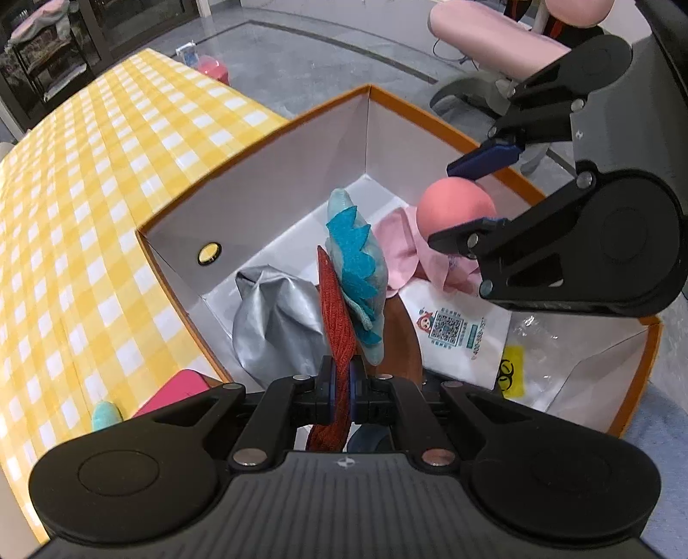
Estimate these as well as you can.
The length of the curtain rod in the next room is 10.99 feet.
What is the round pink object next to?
It is next to the black jaws of the gripper on the right.
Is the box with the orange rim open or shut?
Open
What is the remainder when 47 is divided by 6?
The remainder is 5
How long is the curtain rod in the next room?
The curtain rod in the next room is 10.99 feet long.
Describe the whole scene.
A white-walled box with an orange rim holds a mix of items, including a silver bag, a pink cloth and a white packet with a QR code. It sits by a yellow and white checked tablecloth, with black gripper parts in the foreground and another gripper on the right. Behind them are a grey floor and a pink padded seat.
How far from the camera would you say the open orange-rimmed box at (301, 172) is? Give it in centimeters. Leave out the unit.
25.2
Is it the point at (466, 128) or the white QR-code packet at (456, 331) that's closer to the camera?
white QR-code packet at (456, 331)
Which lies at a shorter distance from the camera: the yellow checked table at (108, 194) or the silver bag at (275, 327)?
silver bag
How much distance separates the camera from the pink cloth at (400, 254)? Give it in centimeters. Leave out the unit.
24.7
